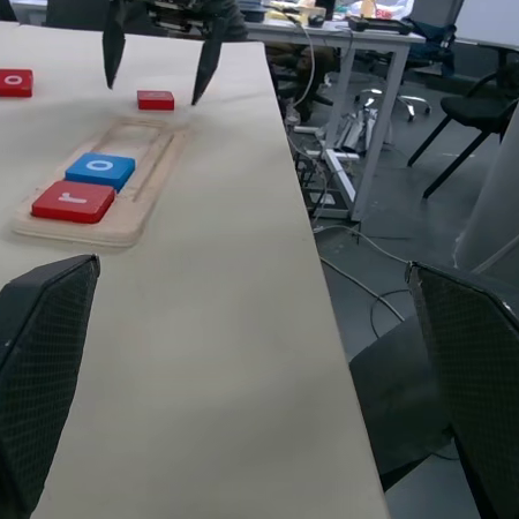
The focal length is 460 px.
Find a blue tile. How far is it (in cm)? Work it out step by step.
Pixel: (106, 170)
Edges: (72, 165), (130, 175)
Span in the image = √((130 − 72)² + (175 − 165)²) = 59 px
Actual span ≈ 3.2 cm
Distance = focal length × actual span / span in the image = 460 × 3.2 / 59 = 24.9 cm
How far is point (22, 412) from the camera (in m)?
0.064
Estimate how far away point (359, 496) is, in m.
0.108
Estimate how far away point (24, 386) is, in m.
0.065
